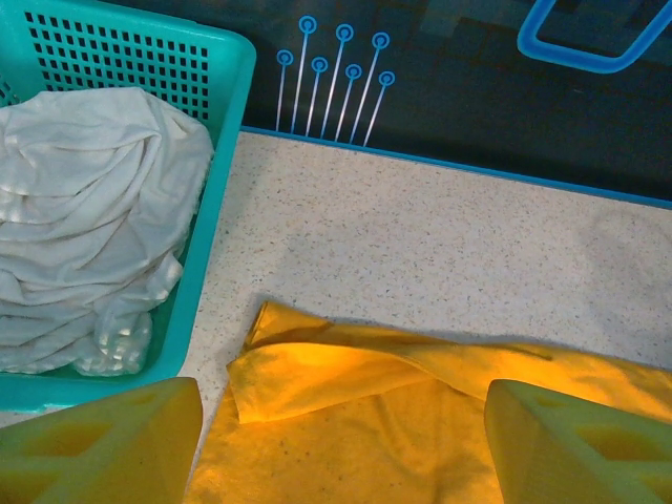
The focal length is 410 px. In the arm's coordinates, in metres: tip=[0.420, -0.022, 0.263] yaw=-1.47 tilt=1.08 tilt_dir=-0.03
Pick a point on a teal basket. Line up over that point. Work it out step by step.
Teal basket: pixel (226, 126)
Spot straight below the gripper: (264, 483)
Error right in the picture: about -0.064 m
Error up in the picture: about 0.241 m
Picture right, in the arm's axes = (cos(yaw), sin(yaw)) = (cos(-1.47), sin(-1.47)) = (0.101, -0.995)
Picture up, in the arm's axes = (-sin(yaw), cos(yaw)) = (0.995, 0.101)
Move = error right * picture right + error up * picture up = -0.064 * (0.101, -0.995) + 0.241 * (0.995, 0.101) = (0.233, 0.088) m
New position = tip + move = (0.420, -0.022) + (0.233, 0.088) = (0.653, 0.066) m
Length of the move = sqrt(0.233^2 + 0.088^2) = 0.249 m
Lined up to begin with (within 0.02 m)? 0.249 >= 0.02, so no
